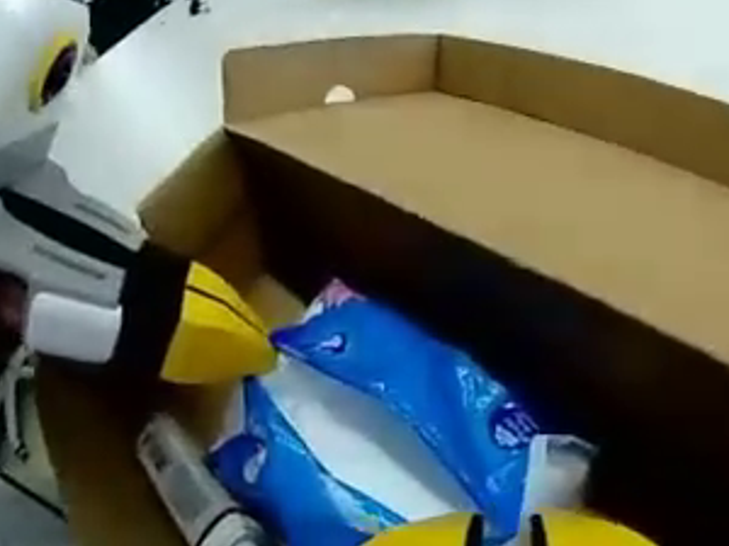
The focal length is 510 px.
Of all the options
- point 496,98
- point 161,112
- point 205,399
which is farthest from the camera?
point 161,112

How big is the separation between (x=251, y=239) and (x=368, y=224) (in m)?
0.126

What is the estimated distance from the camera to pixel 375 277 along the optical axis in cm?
20.7

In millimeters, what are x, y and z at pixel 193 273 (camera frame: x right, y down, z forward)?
(-67, 0, 192)

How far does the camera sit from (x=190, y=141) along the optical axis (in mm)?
505

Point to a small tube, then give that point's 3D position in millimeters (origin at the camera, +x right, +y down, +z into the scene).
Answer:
[185, 493], at (-82, 92, 198)

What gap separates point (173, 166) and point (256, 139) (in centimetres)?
29.7

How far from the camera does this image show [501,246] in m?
0.133

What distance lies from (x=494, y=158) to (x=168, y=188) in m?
0.159

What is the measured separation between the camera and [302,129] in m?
0.239

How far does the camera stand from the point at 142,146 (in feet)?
1.885

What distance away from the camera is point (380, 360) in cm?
17.3

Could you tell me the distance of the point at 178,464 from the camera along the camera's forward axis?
21.0cm

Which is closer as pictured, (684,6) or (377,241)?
(377,241)

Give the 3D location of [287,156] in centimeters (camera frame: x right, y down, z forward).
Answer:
(-3.3, -4.8, 20.9)

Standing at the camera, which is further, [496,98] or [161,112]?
[161,112]

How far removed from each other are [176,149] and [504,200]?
0.444 m

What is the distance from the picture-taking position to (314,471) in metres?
0.153
